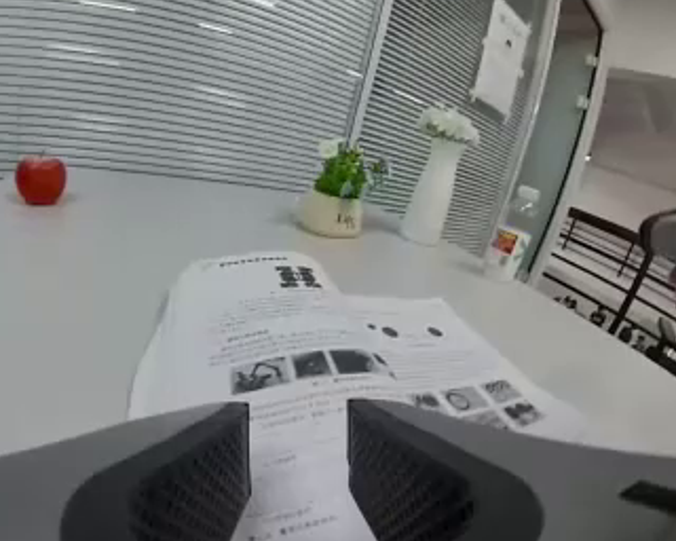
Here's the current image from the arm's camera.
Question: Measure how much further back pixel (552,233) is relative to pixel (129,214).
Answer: 183.3 cm

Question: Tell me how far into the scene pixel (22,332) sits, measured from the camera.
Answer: 17.2 cm

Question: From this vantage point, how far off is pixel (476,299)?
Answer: 49.2 cm

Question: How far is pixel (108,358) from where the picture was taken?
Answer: 18.9 cm

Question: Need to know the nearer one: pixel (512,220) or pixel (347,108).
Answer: pixel (512,220)

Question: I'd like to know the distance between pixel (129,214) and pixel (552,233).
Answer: 272.8 cm

